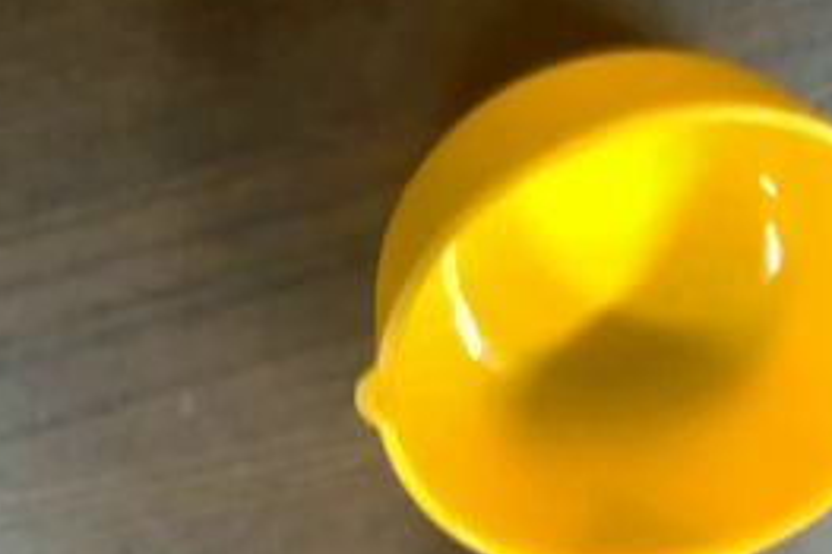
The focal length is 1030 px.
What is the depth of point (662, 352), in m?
0.140
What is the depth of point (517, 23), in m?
0.135
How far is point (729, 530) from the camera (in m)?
0.127
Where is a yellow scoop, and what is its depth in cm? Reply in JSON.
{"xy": [669, 337], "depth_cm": 14.0}
